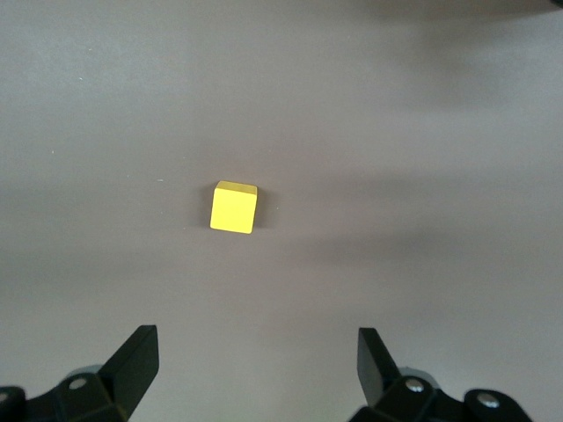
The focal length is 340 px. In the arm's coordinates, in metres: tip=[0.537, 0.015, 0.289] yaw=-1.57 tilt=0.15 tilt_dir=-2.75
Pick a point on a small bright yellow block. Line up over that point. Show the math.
Small bright yellow block: at (233, 208)
Going straight down, the gripper lands at: (260, 202)
Gap right in the image ≈ -0.031 m
Gap up in the image ≈ 0.004 m
Image right, in the arm's axes = (cos(yaw), sin(yaw)) = (cos(-1.57), sin(-1.57)) = (0.001, -1.000)
Image up, in the arm's axes = (-sin(yaw), cos(yaw)) = (1.000, 0.001)
Move = gap right × image right + gap up × image up = -0.031 × (0.001, -1.000) + 0.004 × (1.000, 0.001) = (0.004, 0.031) m
New position = tip + move = (0.537, 0.015) + (0.004, 0.031) = (0.541, 0.046) m
Length of the move = √(0.004² + 0.031²) = 0.031 m
Lined up already (within 0.02 m)? 0.031 ≥ 0.02, so no
